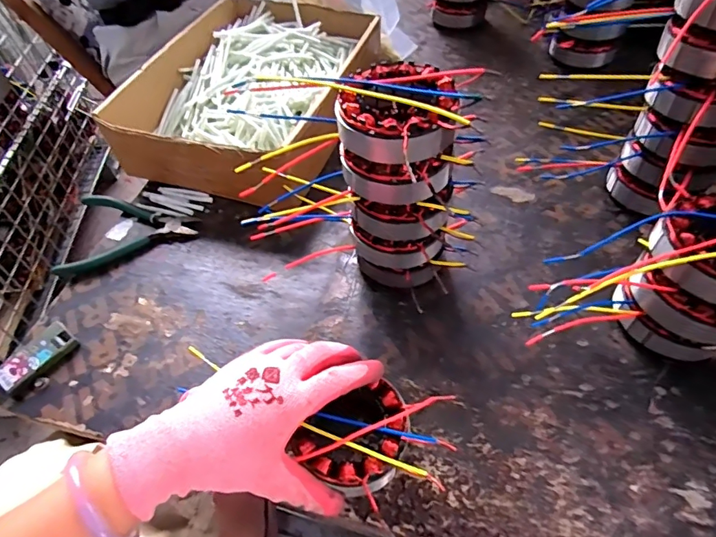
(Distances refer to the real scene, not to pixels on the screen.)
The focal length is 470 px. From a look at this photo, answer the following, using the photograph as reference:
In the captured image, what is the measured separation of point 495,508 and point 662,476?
0.122 meters

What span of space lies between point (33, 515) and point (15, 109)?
100.2 cm

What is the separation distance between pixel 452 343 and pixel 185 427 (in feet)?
0.777

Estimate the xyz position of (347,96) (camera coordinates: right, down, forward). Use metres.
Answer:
(-0.008, -0.124, 0.333)

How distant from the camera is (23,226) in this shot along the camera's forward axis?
975 mm

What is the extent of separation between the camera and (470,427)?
1.257 ft

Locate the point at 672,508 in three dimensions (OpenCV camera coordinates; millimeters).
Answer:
(215, 163, 342)

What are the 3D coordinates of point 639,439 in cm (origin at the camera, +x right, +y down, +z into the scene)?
(21.0, 12.7, 37.0)

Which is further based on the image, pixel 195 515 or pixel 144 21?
pixel 144 21

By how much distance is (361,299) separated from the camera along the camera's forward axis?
0.457 m

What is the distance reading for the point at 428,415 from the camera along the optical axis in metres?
0.391

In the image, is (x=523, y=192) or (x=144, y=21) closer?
(x=523, y=192)

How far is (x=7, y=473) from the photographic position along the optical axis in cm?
34.7

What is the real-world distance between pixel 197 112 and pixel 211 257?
211 millimetres

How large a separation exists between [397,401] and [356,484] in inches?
2.56

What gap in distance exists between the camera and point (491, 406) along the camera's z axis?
392 mm

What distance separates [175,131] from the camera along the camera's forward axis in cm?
57.8

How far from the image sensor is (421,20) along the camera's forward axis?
809mm

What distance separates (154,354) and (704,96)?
512 mm

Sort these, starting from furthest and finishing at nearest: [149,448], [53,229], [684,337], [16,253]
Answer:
[53,229], [16,253], [684,337], [149,448]

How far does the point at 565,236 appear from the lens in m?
0.491

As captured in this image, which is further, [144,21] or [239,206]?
[144,21]

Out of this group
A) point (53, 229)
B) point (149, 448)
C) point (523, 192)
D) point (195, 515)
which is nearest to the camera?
point (149, 448)
